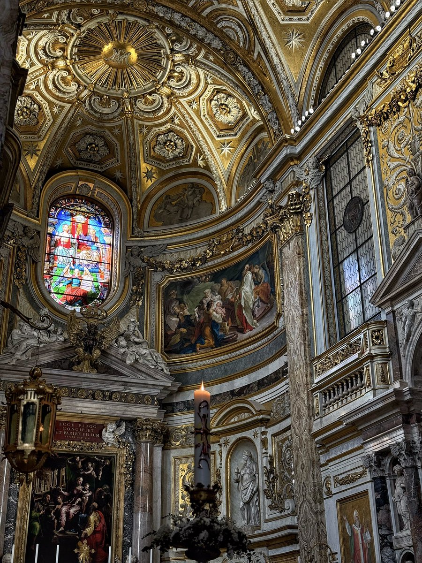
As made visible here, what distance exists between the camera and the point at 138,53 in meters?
16.8

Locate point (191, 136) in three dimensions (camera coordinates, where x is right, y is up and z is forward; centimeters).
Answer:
(-52, 375, 1834)

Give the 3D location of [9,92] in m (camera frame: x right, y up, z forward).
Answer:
(-1.51, 1.41, 5.30)

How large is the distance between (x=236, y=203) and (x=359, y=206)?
202 inches

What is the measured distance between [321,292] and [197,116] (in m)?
7.18

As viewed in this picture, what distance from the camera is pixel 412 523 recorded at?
30.1 feet

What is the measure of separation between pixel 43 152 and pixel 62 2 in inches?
170

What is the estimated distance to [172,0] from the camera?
1518 centimetres

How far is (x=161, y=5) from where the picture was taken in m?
15.4

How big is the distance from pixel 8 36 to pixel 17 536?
1128cm

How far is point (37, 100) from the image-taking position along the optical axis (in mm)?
17484

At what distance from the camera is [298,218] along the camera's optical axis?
1396 cm

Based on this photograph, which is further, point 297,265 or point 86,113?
point 86,113

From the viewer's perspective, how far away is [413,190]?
1029 centimetres

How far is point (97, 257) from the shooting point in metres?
18.6

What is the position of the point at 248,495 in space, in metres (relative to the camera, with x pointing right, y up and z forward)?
(0.75, -4.27, 14.18)

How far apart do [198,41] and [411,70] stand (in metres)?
6.15

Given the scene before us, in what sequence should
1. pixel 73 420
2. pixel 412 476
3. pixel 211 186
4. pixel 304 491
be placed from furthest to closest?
pixel 211 186
pixel 73 420
pixel 304 491
pixel 412 476

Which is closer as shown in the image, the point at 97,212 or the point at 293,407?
the point at 293,407

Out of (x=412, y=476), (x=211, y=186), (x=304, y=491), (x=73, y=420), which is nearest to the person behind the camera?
(x=412, y=476)

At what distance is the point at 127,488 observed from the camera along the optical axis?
1524 cm

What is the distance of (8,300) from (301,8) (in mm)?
9086

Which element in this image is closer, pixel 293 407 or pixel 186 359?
pixel 293 407
